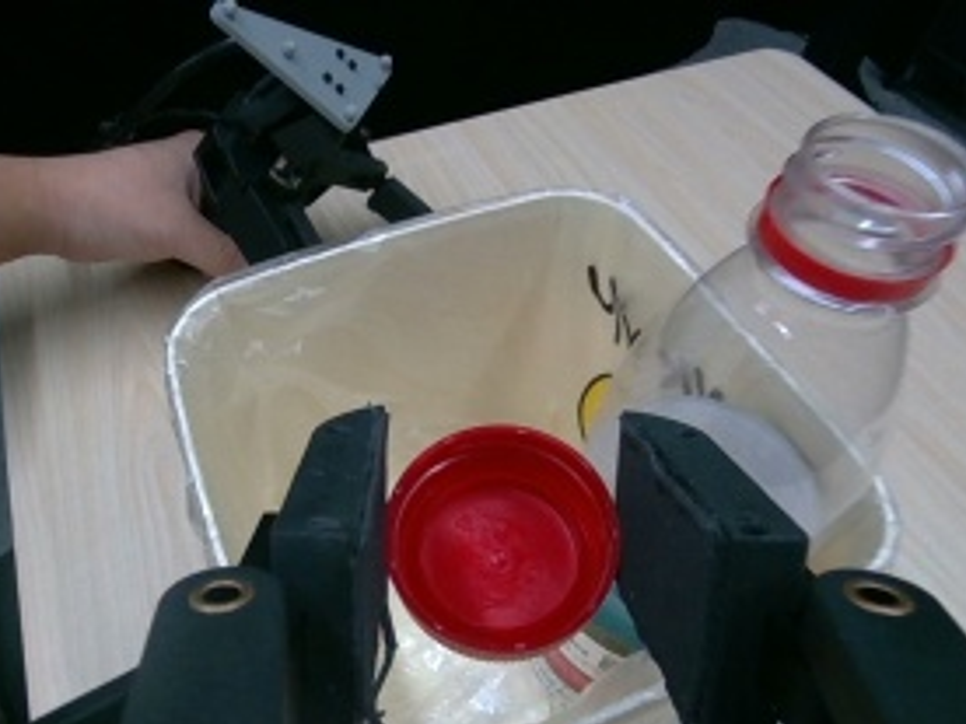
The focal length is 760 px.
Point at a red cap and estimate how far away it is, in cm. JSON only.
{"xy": [502, 536], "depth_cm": 10.3}
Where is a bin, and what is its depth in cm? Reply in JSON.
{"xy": [222, 351], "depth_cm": 23.3}
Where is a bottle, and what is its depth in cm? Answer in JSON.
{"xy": [817, 330], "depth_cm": 13.4}
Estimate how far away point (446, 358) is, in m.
0.296
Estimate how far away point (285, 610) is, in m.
0.068
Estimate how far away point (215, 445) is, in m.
0.221
